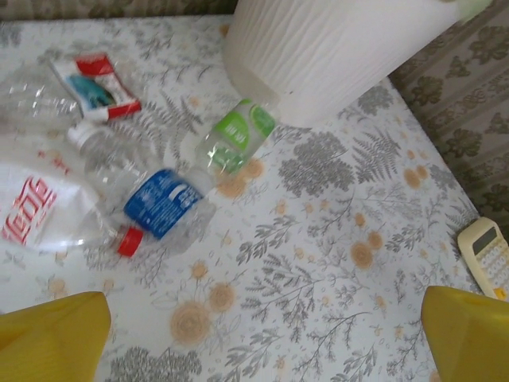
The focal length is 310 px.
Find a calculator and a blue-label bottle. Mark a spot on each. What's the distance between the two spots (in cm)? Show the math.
Calculator: at (485, 255), depth ≈ 54.3 cm
Blue-label bottle: at (163, 208), depth ≈ 28.8 cm
Gap across the image ≈ 50.1 cm
Depth gap = 54.3 − 28.8 = 25.5 cm
Straight-line distance = √(gap across the image² + depth gap²) = √(50.1² + 25.5²) = 56.2 cm
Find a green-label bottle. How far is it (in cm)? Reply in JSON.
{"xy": [235, 147], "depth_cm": 35.4}
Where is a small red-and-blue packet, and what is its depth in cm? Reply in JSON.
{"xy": [95, 83], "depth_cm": 33.2}
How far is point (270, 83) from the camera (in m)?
0.416
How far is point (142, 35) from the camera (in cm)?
42.6
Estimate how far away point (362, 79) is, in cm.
38.6
